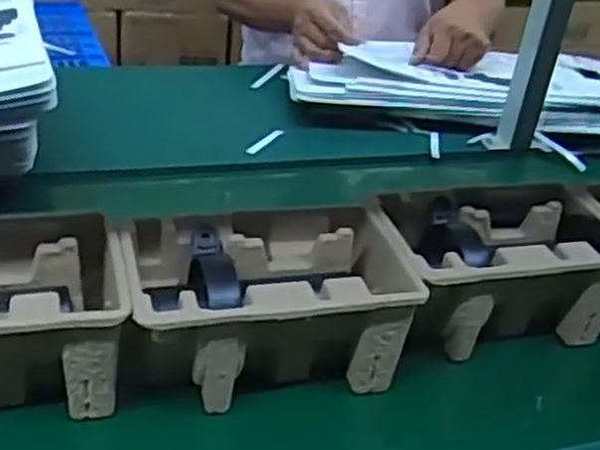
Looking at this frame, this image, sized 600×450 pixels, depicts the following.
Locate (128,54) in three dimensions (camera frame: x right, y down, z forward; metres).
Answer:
(-0.409, -0.408, 1.895)

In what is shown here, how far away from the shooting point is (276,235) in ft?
2.297

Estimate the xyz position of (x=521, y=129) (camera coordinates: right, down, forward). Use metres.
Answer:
(0.312, -0.135, 1.114)

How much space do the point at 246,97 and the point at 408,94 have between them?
0.775 feet

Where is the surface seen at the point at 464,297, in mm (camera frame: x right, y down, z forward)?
(139, 62, 666)

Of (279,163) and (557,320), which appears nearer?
(557,320)

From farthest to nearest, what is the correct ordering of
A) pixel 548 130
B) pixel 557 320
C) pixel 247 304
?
pixel 548 130 > pixel 557 320 > pixel 247 304

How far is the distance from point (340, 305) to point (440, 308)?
5.12 inches

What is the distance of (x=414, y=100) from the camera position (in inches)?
45.61

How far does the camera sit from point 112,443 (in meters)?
0.637

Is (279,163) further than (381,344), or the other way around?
(279,163)

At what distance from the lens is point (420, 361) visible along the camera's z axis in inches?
28.15

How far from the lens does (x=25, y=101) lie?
843 millimetres

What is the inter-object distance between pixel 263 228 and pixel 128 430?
0.202 metres

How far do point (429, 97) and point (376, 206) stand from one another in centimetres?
47.9

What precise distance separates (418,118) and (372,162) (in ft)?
0.404

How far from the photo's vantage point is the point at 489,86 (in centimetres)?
119.7

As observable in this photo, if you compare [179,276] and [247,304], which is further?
[179,276]

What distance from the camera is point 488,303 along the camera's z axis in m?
0.682

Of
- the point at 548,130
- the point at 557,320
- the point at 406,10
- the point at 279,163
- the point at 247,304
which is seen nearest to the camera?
the point at 247,304

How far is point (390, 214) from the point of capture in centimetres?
73.7

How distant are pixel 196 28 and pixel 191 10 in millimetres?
43

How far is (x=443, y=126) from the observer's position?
114.9cm
